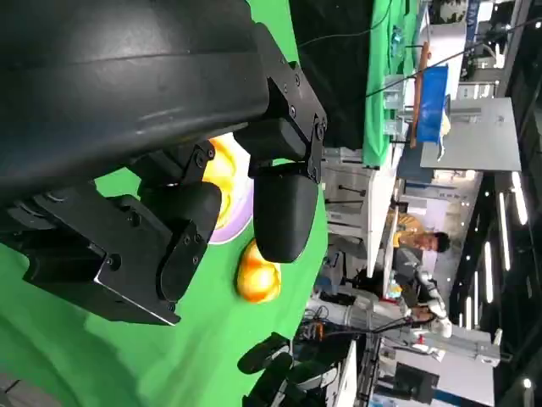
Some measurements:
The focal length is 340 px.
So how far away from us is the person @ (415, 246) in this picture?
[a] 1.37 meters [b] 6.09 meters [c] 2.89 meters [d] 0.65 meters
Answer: [c]
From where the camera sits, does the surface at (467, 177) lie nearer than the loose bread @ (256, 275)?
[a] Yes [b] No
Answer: [b]
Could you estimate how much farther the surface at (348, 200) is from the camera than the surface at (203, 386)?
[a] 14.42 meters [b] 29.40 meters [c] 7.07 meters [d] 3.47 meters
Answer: [d]
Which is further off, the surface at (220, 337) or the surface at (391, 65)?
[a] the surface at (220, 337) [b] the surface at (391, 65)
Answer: [b]
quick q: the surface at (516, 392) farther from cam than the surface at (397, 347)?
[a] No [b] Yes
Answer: [b]
